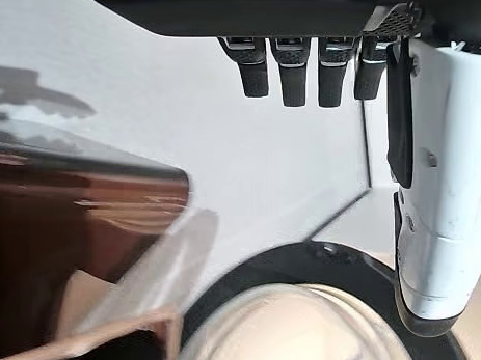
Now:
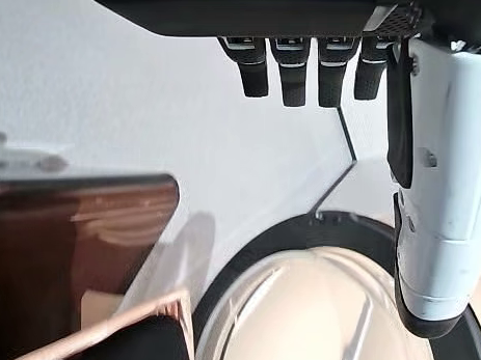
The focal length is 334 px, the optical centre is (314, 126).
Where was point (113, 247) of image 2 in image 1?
[114, 238]
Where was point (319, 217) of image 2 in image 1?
[328, 249]
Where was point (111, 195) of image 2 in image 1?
[125, 185]
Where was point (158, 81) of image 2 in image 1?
[196, 71]
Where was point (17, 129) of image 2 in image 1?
[52, 92]
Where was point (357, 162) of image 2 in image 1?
[372, 190]
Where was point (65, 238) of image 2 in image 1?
[69, 220]
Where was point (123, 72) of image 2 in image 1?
[165, 56]
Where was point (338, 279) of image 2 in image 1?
[337, 326]
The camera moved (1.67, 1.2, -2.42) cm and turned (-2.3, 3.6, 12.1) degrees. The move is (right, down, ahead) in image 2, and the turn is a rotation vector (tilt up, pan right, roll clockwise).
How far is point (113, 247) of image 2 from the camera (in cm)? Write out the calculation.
Match in image 1: (114, 238)
Lens distortion: small
Corrected for the turn = (114, 238) rotated by (2.3, -3.6, -12.1) degrees = (116, 270)
Disparity in y = 270 - 247 = 23 px
Pixels from centre = 270 - 126 = 144 px
Depth = (focal length * move down - pixels from centre * move ahead) / disparity = (334 * 1.2 - 144 * (-2.42)) / 23 = (400.8 - (-348.48)) / 23 = 749.28 / 23 = 32.6 cm
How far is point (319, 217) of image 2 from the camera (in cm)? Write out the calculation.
Match in image 1: (328, 249)
Lens distortion: small
Corrected for the turn = (328, 249) rotated by (2.3, -3.6, -12.1) degrees = (331, 230)
Disparity in y = 230 - 217 = 13 px
Pixels from centre = 230 - 126 = 104 px
Depth = (focal length * move down - pixels from centre * move ahead) / disparity = (334 * 1.2 - 104 * (-2.42)) / 13 = (400.8 - (-251.68)) / 13 = 652.48 / 13 = 50.2 cm
